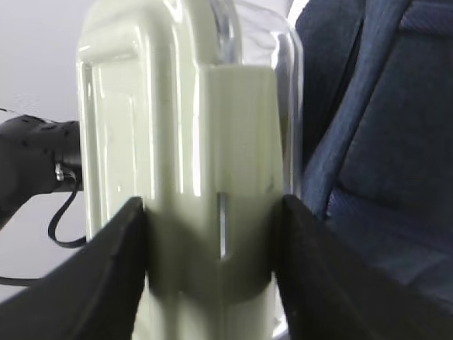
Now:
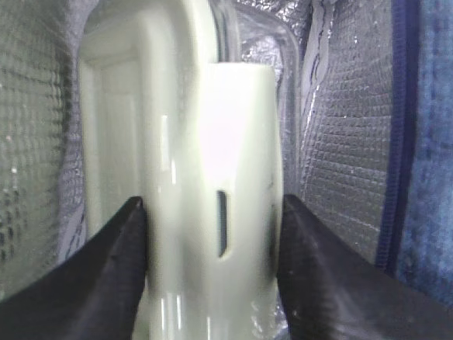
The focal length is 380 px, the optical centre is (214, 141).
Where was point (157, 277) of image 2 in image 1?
moved
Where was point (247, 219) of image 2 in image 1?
moved
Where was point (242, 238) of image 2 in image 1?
moved
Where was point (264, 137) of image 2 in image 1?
moved
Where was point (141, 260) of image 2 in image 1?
on the gripper
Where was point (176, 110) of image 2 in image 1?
moved
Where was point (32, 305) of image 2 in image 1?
on the gripper
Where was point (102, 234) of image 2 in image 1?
on the gripper
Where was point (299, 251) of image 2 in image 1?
on the gripper
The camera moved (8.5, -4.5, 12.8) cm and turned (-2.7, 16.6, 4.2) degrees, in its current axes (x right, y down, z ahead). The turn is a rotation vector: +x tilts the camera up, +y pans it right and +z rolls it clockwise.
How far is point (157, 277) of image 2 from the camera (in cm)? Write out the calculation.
Match in image 1: it moved, so can't triangulate
Estimated depth ≈ 10.1 cm
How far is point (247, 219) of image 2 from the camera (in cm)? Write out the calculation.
Match in image 1: it moved, so can't triangulate
Estimated depth ≈ 9.2 cm
